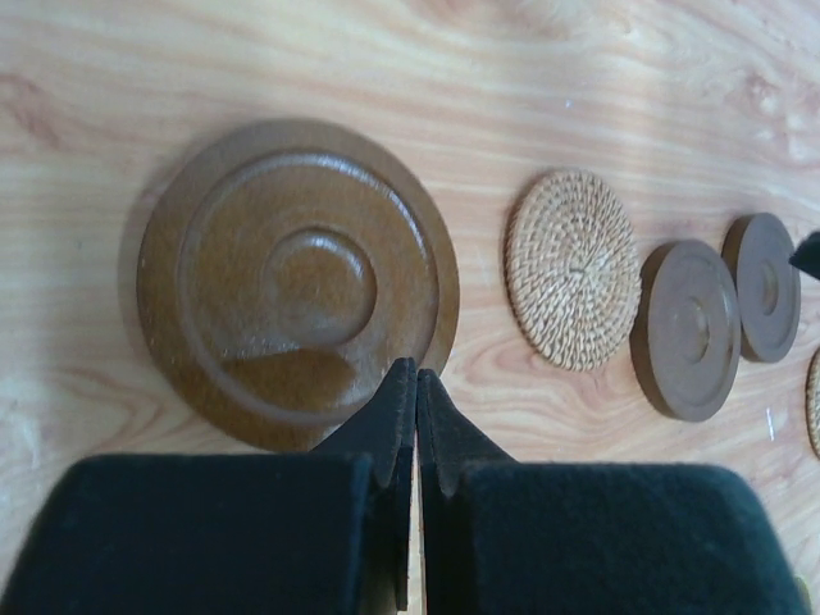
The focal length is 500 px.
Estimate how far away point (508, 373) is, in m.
0.222
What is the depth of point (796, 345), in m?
0.408
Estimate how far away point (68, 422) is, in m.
0.132
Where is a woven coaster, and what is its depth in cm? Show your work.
Location: (570, 255)
Opposite edges: (572, 171), (572, 369)
Span in pixels = 369 − 171 = 198 px
Physical span ≈ 9.9 cm
Distance from the camera = focal length × physical span ÷ span in pixels = 500 × 9.9 ÷ 198 = 25.0 cm
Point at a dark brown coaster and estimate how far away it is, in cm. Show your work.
Location: (759, 246)
Opposite edges: (751, 215), (779, 358)
Span in pixels = √((779 − 751)² + (358 − 215)²) = 146 px
Physical span ≈ 10.7 cm
Distance from the camera = focal length × physical span ÷ span in pixels = 500 × 10.7 ÷ 146 = 36.6 cm
